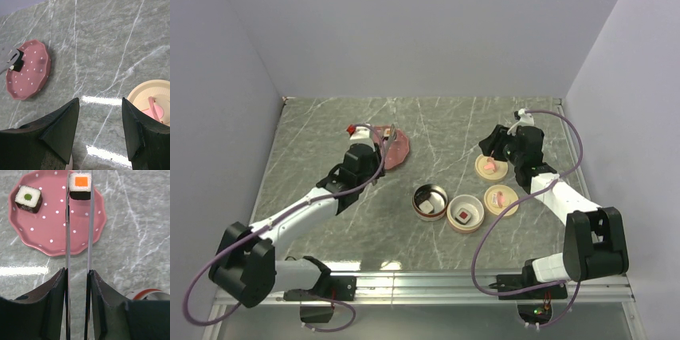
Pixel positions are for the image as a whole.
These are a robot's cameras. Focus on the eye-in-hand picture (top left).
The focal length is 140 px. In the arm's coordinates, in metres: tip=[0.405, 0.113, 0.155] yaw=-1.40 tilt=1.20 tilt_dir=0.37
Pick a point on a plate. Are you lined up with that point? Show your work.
Plate: at (27, 70)
Where the gripper would land if it went straight down: (136, 111)
Gap right in the image ≈ -0.337 m
Gap up in the image ≈ 0.137 m
Image right, in the arm's axes = (cos(yaw), sin(yaw)) = (cos(-1.40), sin(-1.40)) = (0.170, -0.985)
Image up, in the arm's axes = (-sin(yaw), cos(yaw)) = (0.985, 0.170)
Move = gap right * image right + gap up * image up = -0.337 * (0.170, -0.985) + 0.137 * (0.985, 0.170) = (0.078, 0.355) m
New position = tip + move = (0.405, 0.113) + (0.078, 0.355) = (0.483, 0.468) m
Length of the move = sqrt(0.078^2 + 0.355^2) = 0.363 m
Lined up (within 0.02 m)? 0.363 >= 0.02, so no
